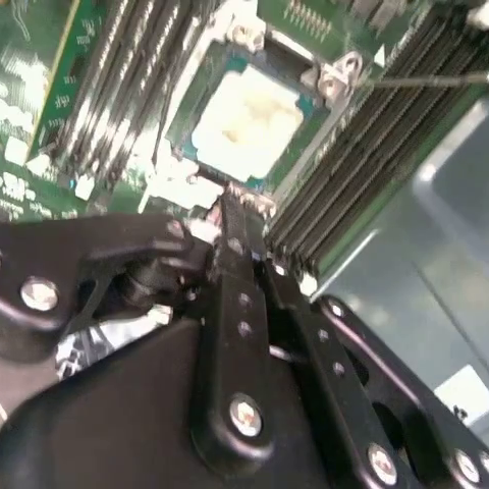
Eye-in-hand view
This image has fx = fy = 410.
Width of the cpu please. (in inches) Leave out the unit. 1.7
